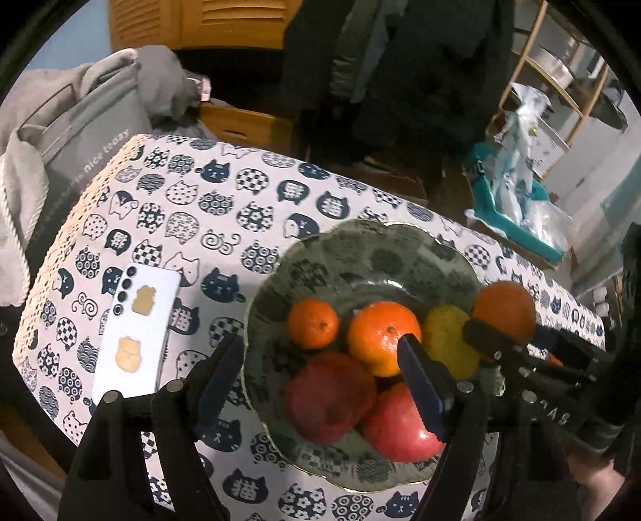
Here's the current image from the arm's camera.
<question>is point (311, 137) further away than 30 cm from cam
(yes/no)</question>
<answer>yes</answer>
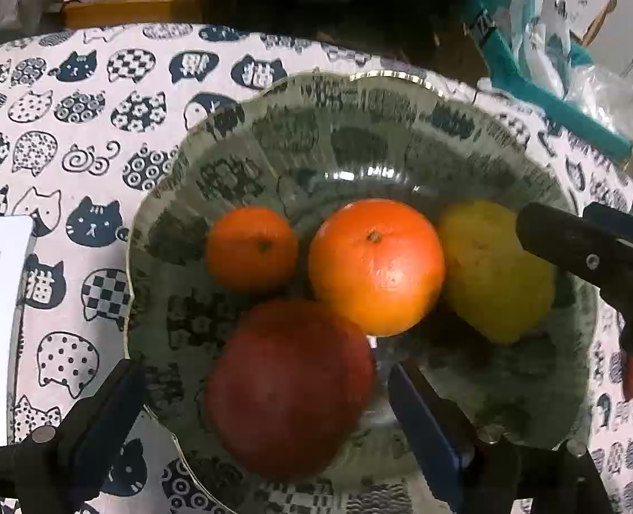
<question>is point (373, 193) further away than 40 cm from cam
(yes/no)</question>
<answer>no</answer>
